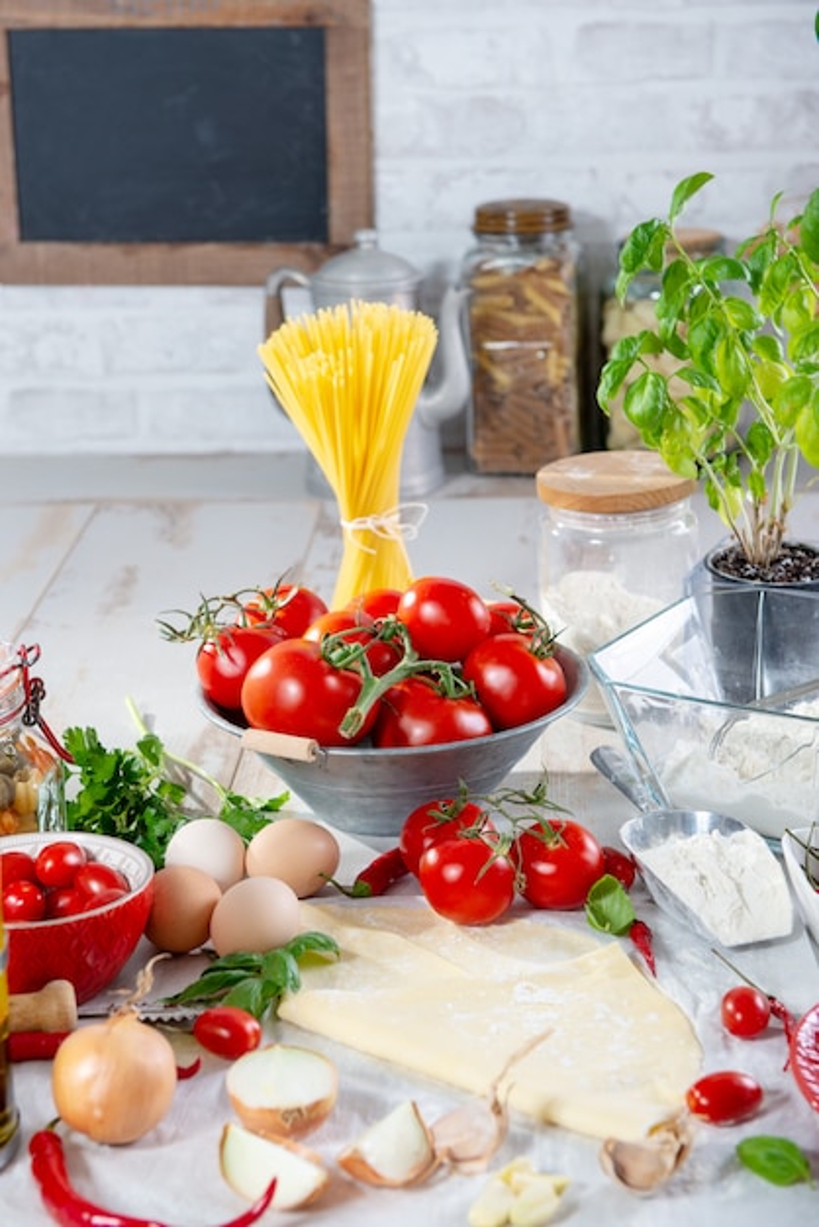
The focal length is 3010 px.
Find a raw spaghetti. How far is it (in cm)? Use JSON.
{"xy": [357, 424], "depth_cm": 213.9}
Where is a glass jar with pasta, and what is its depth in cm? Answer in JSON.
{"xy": [524, 336], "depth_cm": 300.5}
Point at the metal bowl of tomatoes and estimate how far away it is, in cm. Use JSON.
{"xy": [396, 771], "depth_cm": 182.8}
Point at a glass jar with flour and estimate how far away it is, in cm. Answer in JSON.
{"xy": [612, 547], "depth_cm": 214.6}
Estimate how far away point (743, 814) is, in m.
1.84
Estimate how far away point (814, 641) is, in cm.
197.5
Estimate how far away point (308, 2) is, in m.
3.11
